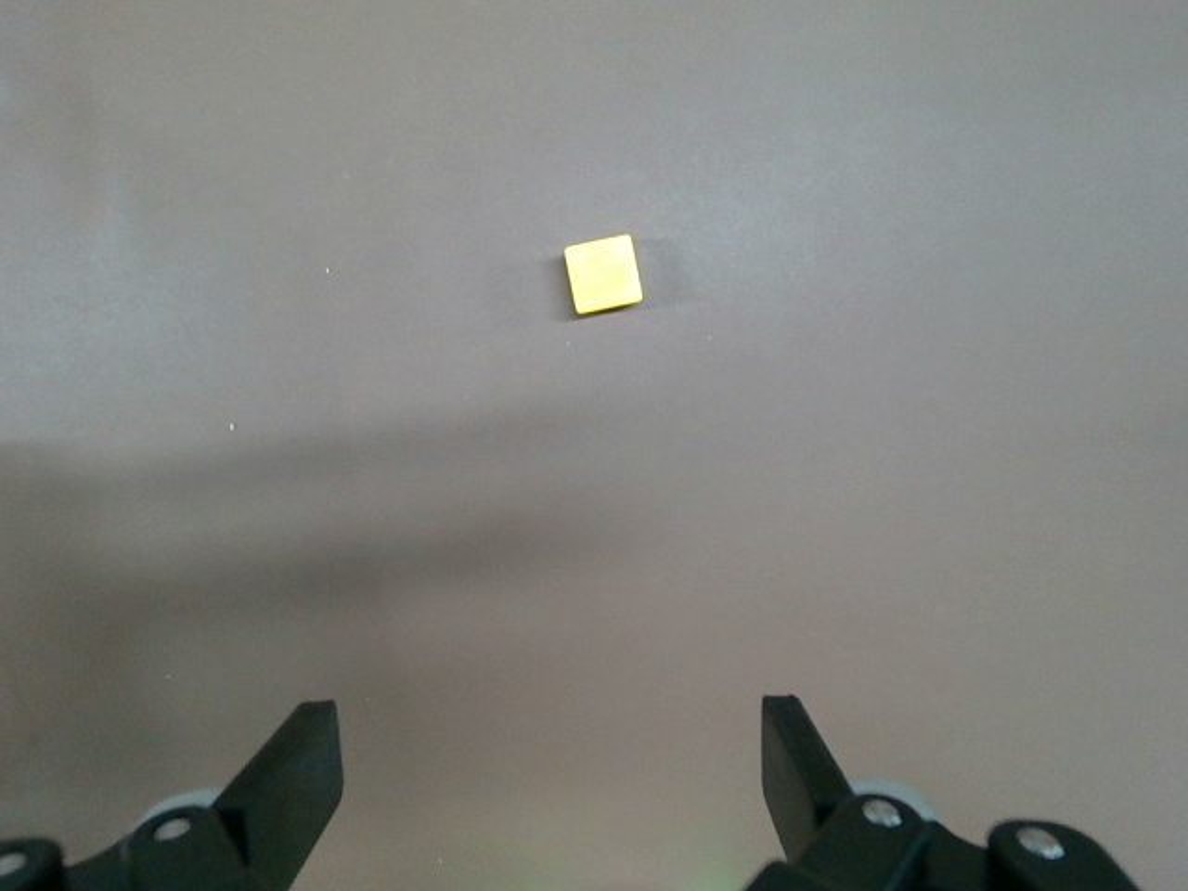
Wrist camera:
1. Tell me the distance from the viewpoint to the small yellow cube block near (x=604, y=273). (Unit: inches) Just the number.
20.8
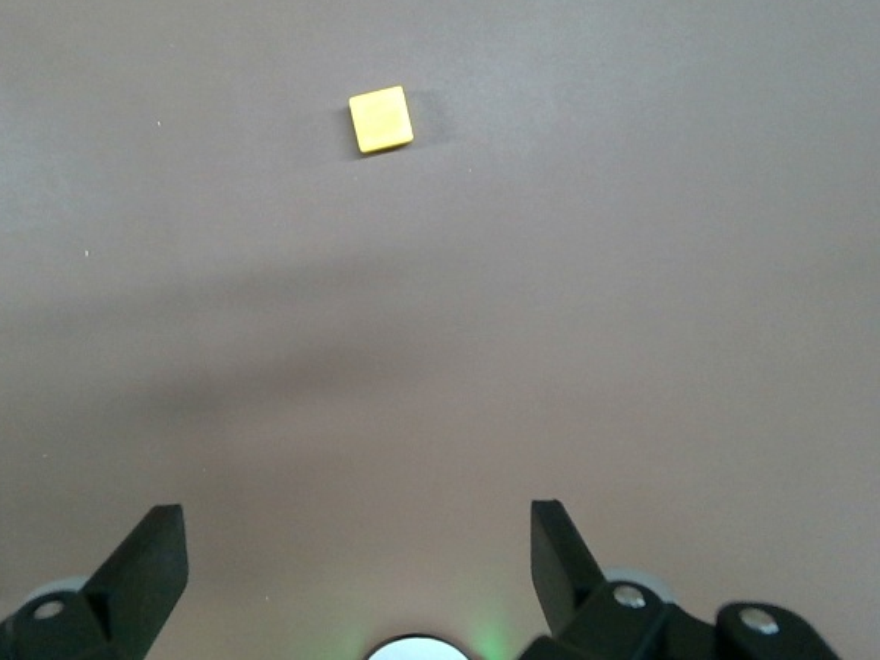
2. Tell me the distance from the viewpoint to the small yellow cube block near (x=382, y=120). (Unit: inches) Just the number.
21.0
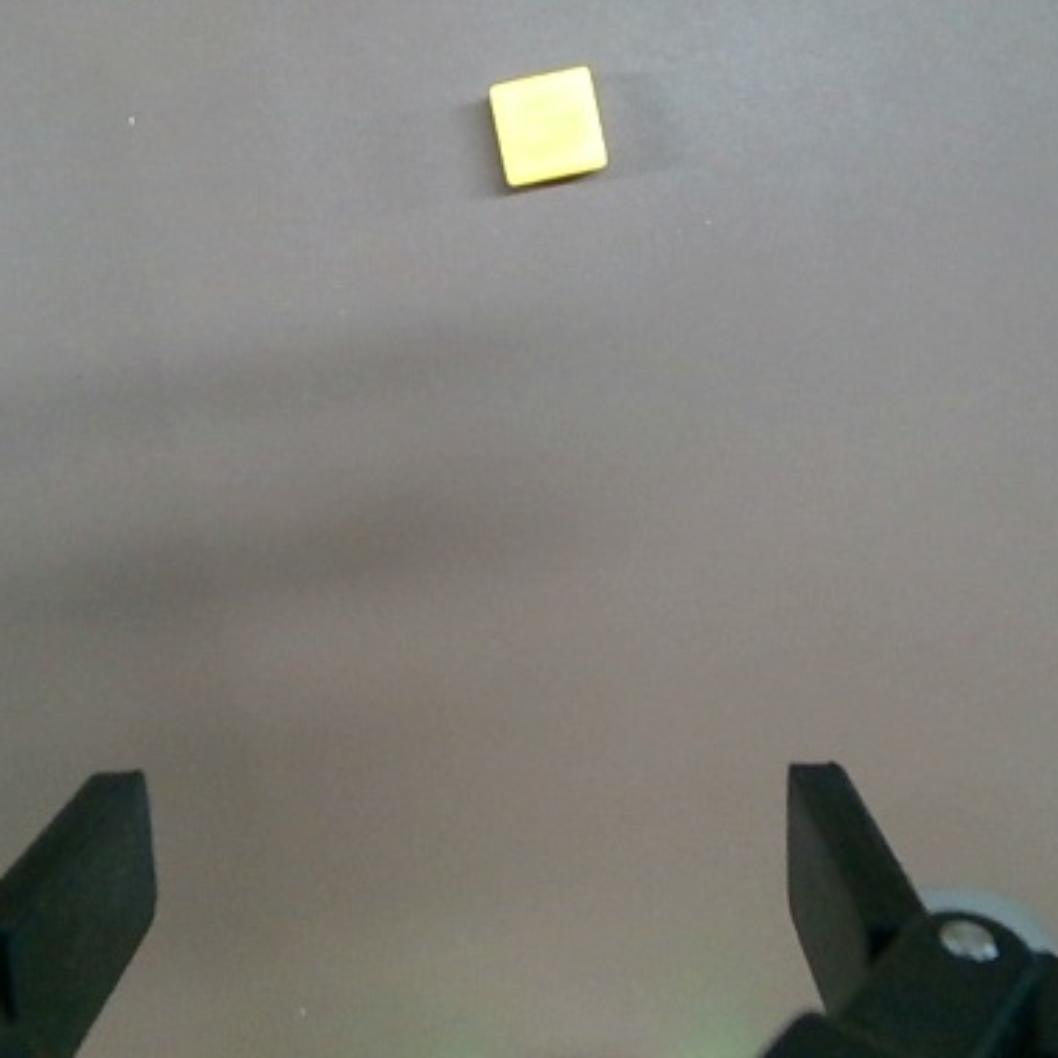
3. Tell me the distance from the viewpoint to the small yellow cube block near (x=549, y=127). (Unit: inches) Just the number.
20.8
